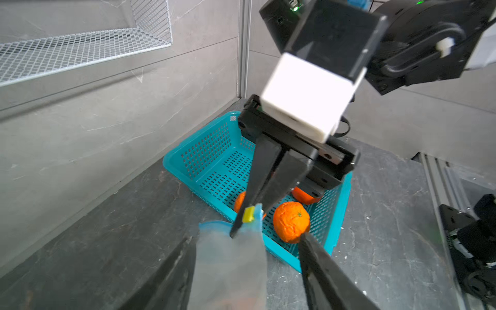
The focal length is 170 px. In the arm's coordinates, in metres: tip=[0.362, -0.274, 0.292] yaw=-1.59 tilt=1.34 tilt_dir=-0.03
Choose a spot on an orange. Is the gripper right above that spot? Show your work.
Orange: pixel (292, 217)
Where the gripper would land: below the picture
Offset right in the picture ≈ 0.090 m
Offset up in the picture ≈ 0.132 m
Picture right, in the arm's axes = (cos(yaw), sin(yaw)) = (cos(-1.59), sin(-1.59)) = (-0.019, -1.000)
Picture up, in the arm's axes = (-sin(yaw), cos(yaw)) = (1.000, -0.019)
Move = offset right * picture right + offset up * picture up = 0.090 * (-0.019, -1.000) + 0.132 * (1.000, -0.019) = (0.130, -0.093) m
Goal = tip + move = (0.362, -0.274) + (0.130, -0.093) = (0.492, -0.367) m
Distance to move = sqrt(0.130^2 + (-0.093)^2) = 0.160 m
Lined up (within 0.02 m)? 0.160 >= 0.02, so no
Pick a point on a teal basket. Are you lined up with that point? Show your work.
Teal basket: pixel (209, 162)
Where the gripper would land: below the picture
Offset right in the picture ≈ -0.098 m
Offset up in the picture ≈ 0.307 m
Picture right, in the arm's axes = (cos(yaw), sin(yaw)) = (cos(-1.59), sin(-1.59)) = (-0.019, -1.000)
Picture up, in the arm's axes = (-sin(yaw), cos(yaw)) = (1.000, -0.019)
Move = offset right * picture right + offset up * picture up = -0.098 * (-0.019, -1.000) + 0.307 * (1.000, -0.019) = (0.309, 0.092) m
Goal = tip + move = (0.362, -0.274) + (0.309, 0.092) = (0.671, -0.182) m
Distance to move = sqrt(0.309^2 + 0.092^2) = 0.322 m
Lined up (within 0.02 m)? 0.322 >= 0.02, so no
